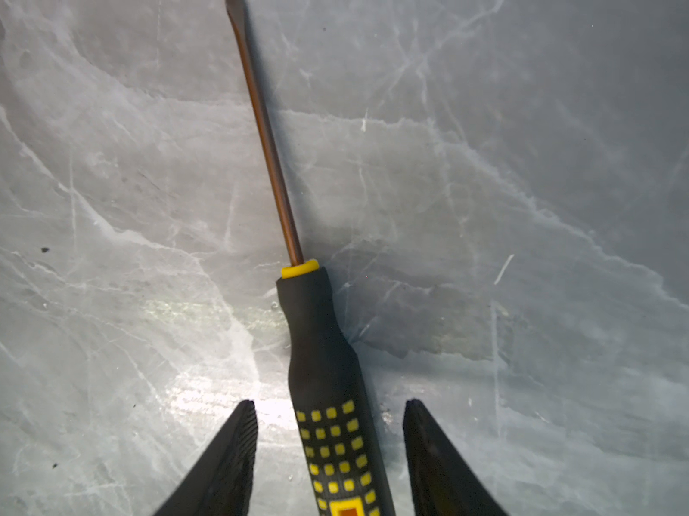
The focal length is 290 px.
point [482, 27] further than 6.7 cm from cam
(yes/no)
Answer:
yes
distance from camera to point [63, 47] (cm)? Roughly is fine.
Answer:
11 cm from the camera.
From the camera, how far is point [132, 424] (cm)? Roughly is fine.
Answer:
Its depth is about 13 cm.
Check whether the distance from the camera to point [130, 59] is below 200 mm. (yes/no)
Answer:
yes
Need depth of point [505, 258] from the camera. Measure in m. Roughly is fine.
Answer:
Around 0.11 m.
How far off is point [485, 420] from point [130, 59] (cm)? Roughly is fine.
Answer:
19 cm
